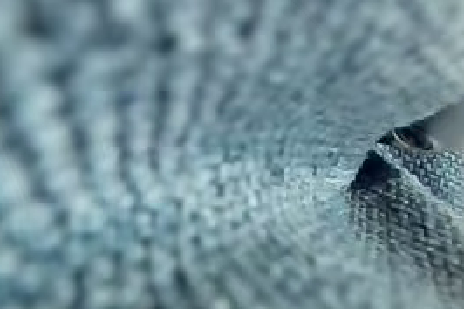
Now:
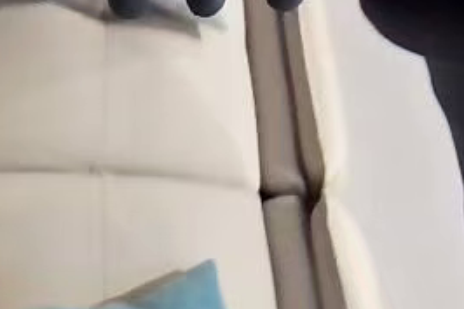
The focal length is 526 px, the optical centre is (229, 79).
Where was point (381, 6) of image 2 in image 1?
on the gripper
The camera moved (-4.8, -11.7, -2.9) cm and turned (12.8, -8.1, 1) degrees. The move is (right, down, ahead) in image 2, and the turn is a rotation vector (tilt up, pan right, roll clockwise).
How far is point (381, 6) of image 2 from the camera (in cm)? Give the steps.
Same point in image 1: it moves with the camera, so can't triangulate
Estimated depth ≈ 6.9 cm
